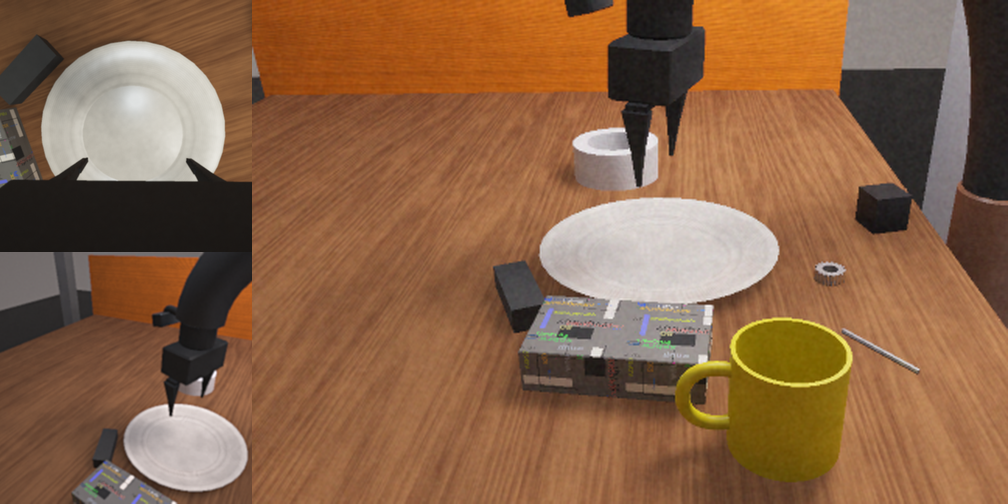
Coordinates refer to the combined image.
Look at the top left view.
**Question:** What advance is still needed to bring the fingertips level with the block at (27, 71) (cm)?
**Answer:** The block at (27, 71) is 7 cm ahead.

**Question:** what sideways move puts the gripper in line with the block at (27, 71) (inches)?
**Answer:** About 5 in to the left, I think.

